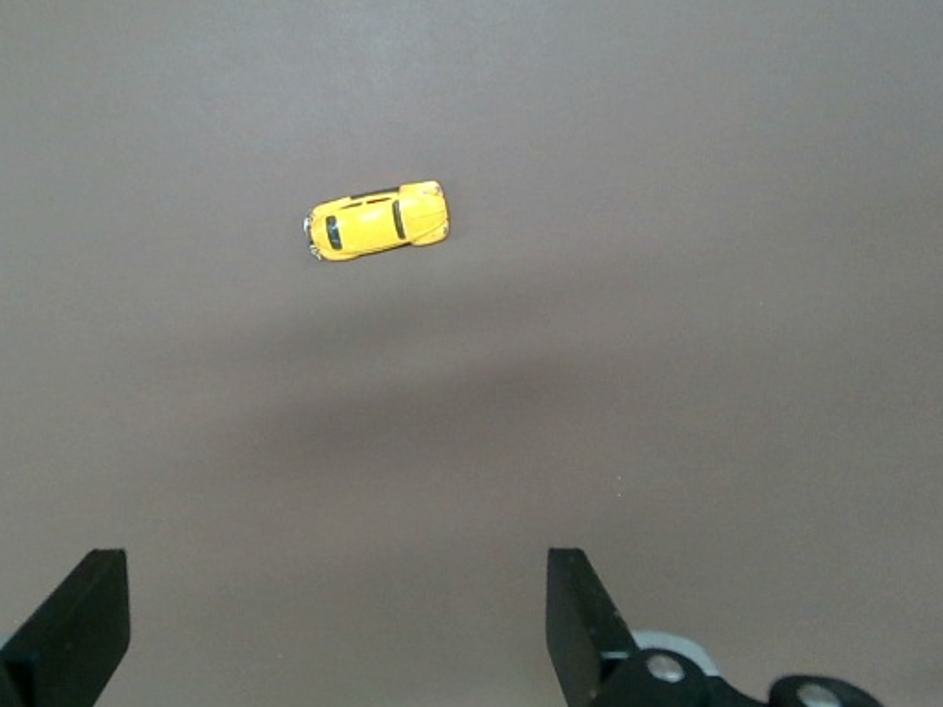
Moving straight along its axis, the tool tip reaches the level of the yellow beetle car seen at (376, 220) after 0.378 m.
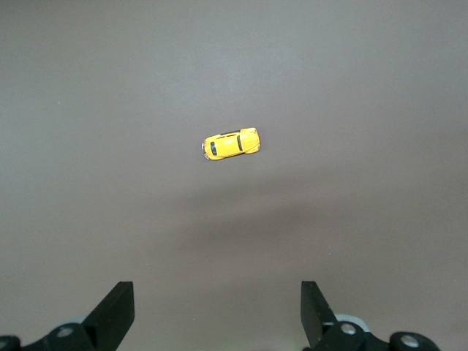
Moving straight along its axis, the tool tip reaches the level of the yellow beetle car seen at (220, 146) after 0.375 m.
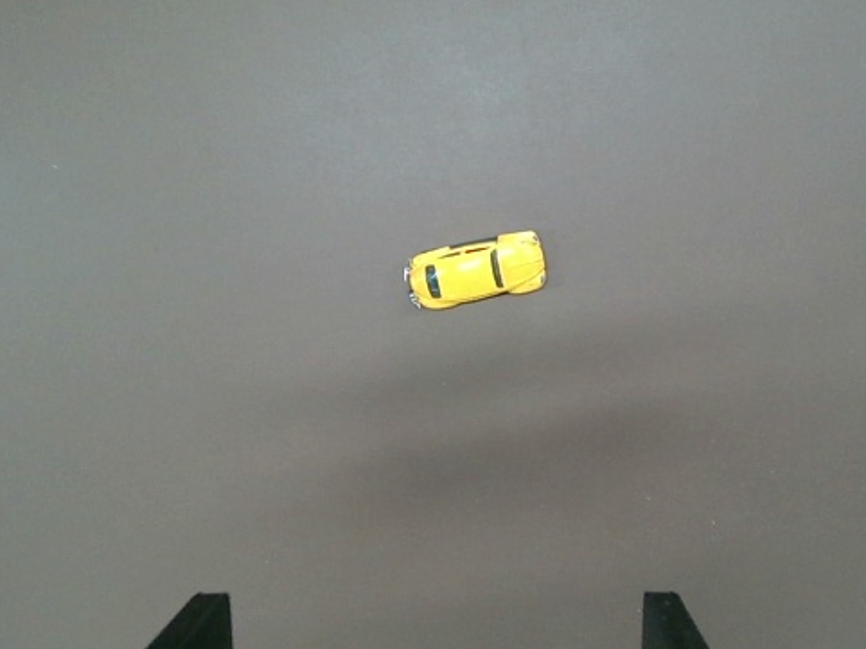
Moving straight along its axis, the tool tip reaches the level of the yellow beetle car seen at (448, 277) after 0.379 m.
